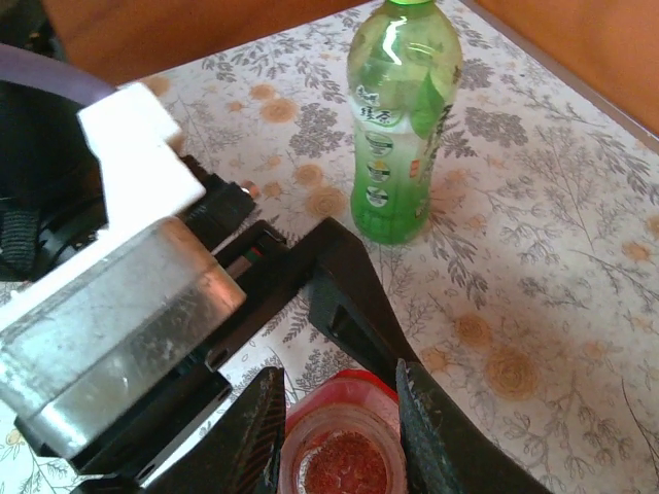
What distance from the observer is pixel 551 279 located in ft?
1.09

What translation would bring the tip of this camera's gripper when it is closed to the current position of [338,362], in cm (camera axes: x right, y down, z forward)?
(0.3, 5.4, 21.1)

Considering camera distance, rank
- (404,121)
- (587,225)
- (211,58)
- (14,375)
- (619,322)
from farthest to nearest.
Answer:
(211,58)
(587,225)
(619,322)
(404,121)
(14,375)

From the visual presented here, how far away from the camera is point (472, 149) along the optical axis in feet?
1.35

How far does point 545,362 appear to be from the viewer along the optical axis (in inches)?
11.70

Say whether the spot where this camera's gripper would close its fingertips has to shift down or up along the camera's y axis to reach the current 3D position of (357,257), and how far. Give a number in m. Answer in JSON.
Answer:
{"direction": "up", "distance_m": 0.030}

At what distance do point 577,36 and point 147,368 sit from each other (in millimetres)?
584

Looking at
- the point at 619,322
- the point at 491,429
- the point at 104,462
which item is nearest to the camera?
the point at 104,462

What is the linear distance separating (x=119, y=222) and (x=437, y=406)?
7.1cm

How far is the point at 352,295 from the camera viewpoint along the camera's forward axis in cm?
13.3

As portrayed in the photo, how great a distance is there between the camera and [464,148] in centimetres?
41.3

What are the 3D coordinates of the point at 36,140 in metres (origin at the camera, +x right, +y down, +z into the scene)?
(-0.091, -0.034, 0.122)

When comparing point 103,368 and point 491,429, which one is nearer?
point 103,368

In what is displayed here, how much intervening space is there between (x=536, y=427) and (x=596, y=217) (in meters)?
0.20

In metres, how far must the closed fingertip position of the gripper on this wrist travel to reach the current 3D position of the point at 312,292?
0.05

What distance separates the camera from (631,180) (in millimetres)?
379

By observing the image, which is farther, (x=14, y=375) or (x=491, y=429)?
(x=491, y=429)

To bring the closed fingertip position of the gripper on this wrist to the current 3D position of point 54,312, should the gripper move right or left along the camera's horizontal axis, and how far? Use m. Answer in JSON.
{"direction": "left", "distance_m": 0.047}

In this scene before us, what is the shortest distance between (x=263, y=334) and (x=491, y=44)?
45.3 cm

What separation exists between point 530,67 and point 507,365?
0.37 meters

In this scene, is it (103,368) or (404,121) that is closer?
(103,368)

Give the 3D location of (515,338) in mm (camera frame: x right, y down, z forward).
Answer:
(142, 67, 308)

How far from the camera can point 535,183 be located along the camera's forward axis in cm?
38.4

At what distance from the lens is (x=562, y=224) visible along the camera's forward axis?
35.8 centimetres

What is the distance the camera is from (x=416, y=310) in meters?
0.33

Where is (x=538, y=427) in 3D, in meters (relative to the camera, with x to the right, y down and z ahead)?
(0.143, 0.122, 0.275)

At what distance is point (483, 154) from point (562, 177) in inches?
3.05
